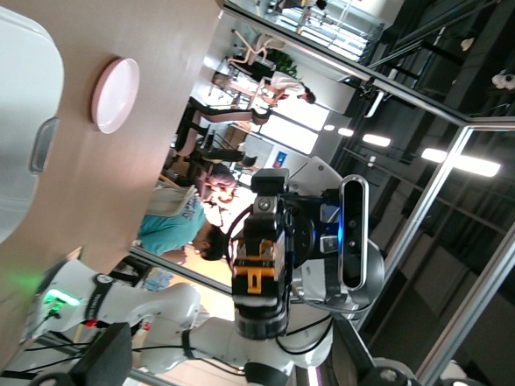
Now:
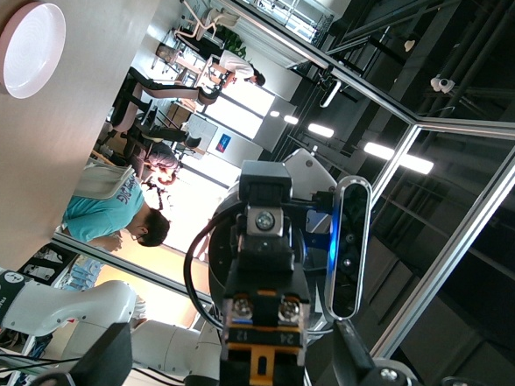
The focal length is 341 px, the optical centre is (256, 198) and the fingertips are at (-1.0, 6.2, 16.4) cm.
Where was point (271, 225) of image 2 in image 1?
[268, 206]
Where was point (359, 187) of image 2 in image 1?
[355, 183]
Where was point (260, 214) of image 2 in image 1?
[261, 200]
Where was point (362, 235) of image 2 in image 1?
[361, 221]
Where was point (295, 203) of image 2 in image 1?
[305, 198]
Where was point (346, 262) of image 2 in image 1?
[351, 243]
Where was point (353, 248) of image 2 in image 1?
[355, 231]
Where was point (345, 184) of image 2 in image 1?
[346, 181]
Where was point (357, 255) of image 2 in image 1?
[359, 236]
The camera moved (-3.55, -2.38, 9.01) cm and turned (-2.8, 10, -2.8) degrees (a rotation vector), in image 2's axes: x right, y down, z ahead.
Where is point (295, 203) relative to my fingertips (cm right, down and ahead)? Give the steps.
Same point in image 1: (305, 198)
Lens distortion: small
With the camera's turn undone = (305, 198) rotated by (2.8, -10, 2.8) degrees = (246, 182)
Disparity in x = 246 − 295 = -49 px
Pixels from centre = 246 − 256 = -10 px
Depth = (focal length × move right − pixels from centre × move ahead) ÷ disparity = (341 × (-3.55) − (-10) × 9.01) ÷ (-49) = (-1210.55 − (-90.1)) ÷ (-49) = -1120.45 ÷ (-49) = 22.9 cm
Right of the camera = (x − centre x) × depth ÷ focal length = (295 − 256) × 22.9 ÷ 341 = 2.6 cm
Down from the camera = (y − centre y) × depth ÷ focal length = (203 − 198) × 22.9 ÷ 341 = 0.3 cm
From the fingertips = (right, down, depth) − fingertips = (2.6, 0.3, 22.9) − (-1.0, 6.2, 16.4) = (3.6, -5.9, 6.5) cm
If I closed now, would that point be between the fingertips? no
